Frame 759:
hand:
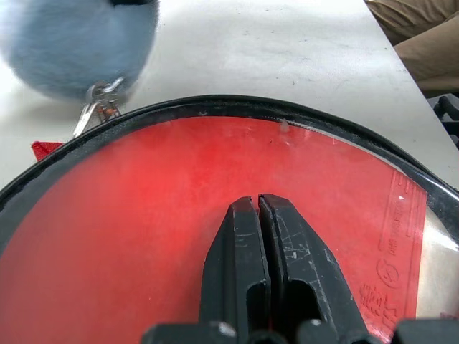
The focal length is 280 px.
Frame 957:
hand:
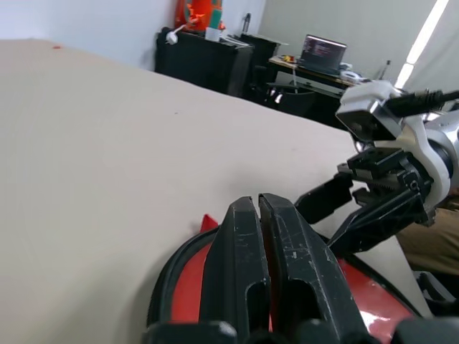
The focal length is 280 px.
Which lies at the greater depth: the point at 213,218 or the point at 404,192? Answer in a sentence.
Between the point at 404,192 and the point at 213,218, the one that lies farther from the camera is the point at 213,218.
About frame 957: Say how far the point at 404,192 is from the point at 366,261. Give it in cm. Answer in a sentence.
A straight line from the point at 404,192 to the point at 366,261 would be 11.5 cm long.
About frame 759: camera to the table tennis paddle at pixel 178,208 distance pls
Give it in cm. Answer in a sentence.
The distance from the camera to the table tennis paddle at pixel 178,208 is 11.6 cm.
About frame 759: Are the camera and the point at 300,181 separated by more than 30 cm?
no
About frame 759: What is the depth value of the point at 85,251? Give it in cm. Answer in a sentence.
The estimated depth of the point at 85,251 from the camera is 10.4 cm.
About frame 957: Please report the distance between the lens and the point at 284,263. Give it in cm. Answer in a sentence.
The point at 284,263 appears at a camera distance of 6.4 cm.
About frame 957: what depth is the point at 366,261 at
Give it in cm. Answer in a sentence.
The z-distance from the camera to the point at 366,261 is 27.9 cm.
